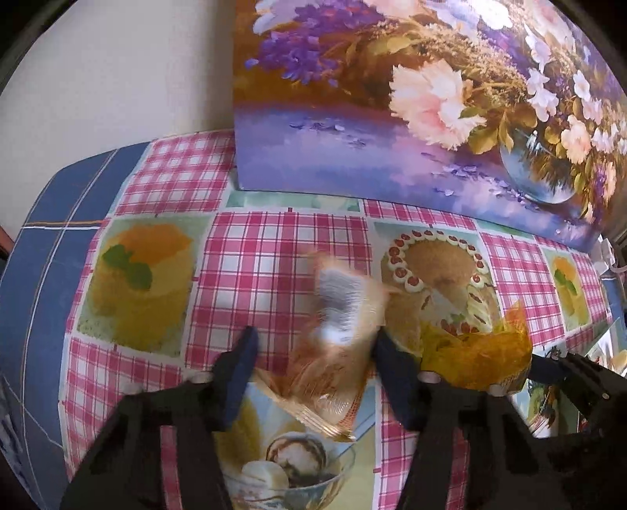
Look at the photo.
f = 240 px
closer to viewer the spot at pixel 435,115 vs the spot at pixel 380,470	spot at pixel 380,470
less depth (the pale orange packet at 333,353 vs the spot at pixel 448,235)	pale orange packet at 333,353
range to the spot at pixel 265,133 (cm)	16
